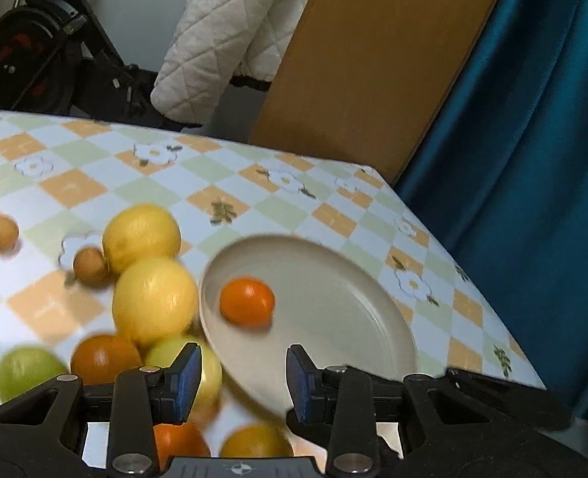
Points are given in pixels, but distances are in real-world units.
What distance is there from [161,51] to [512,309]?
1.319m

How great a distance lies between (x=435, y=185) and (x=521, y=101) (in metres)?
0.253

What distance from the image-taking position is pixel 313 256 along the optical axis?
37.0cm

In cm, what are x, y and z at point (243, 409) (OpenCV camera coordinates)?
(-3.2, 11.4, 23.2)

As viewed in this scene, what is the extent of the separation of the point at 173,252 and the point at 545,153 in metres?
0.589

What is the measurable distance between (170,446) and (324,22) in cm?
68.0

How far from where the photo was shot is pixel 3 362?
0.458 feet

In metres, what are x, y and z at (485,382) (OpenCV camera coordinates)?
(0.114, 0.080, 0.187)

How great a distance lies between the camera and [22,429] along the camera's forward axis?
54 mm

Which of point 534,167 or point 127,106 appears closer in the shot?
point 534,167

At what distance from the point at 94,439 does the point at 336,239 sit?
0.346m

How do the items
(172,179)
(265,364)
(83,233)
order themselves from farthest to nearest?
(172,179)
(83,233)
(265,364)

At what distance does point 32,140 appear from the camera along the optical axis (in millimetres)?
356

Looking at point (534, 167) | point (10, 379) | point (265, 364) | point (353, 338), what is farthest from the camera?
point (534, 167)

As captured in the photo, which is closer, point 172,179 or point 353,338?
point 353,338

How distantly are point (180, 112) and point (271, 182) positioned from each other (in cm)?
45.7

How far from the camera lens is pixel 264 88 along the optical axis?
2.887 feet

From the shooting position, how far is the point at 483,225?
62.6 cm

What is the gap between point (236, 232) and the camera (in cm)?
38.2

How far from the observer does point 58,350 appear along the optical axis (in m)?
0.201

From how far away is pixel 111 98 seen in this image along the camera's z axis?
1.004 m

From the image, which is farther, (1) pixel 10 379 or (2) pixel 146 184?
(2) pixel 146 184

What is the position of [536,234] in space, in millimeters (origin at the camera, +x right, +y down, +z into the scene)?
(398, -14, 522)
